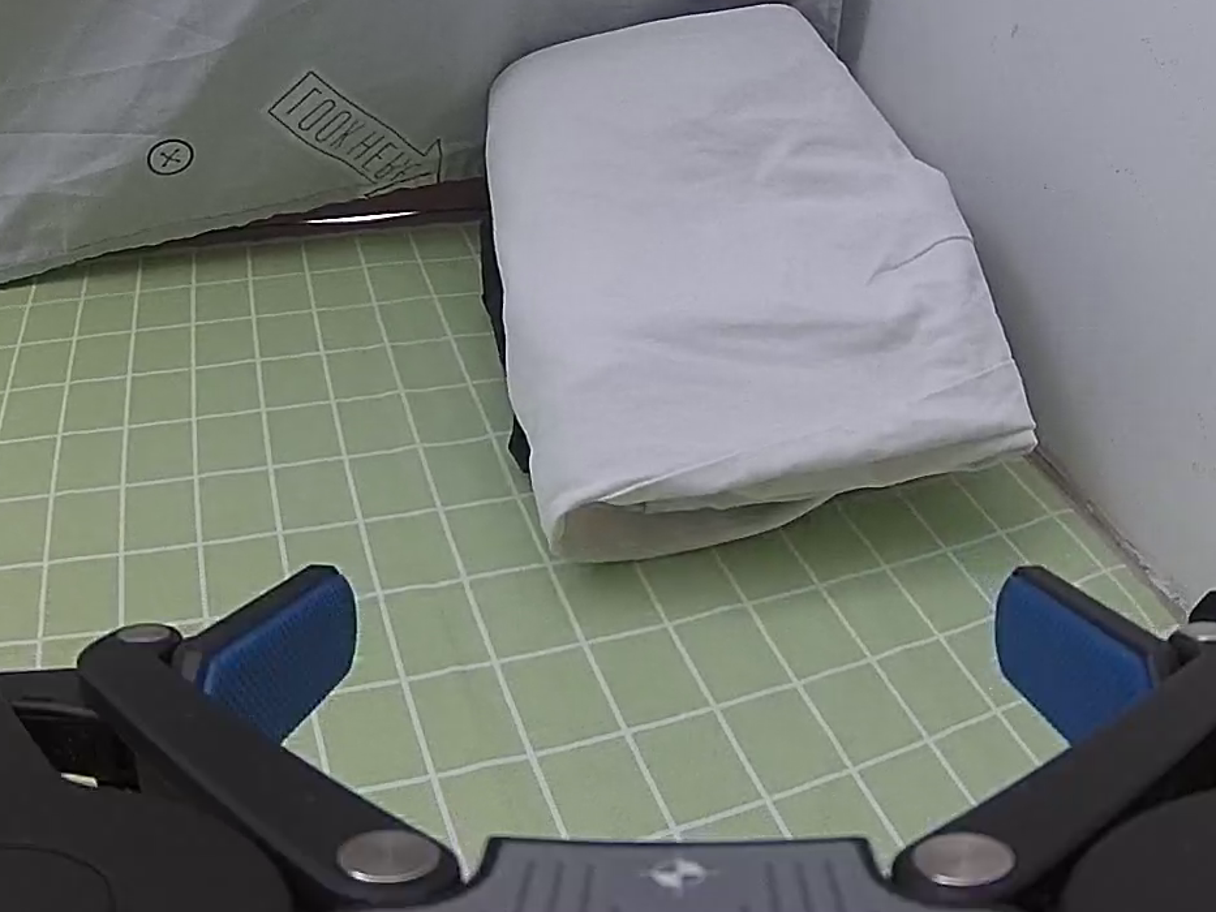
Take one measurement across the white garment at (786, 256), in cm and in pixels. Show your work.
Real size ≈ 23.7 cm
Edges: (505, 327), (959, 213)
Size in pixels = √((959 - 505)² + (327 - 213)²) = 468 px
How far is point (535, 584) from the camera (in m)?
0.41
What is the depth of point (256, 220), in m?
0.59
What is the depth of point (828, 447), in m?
0.40
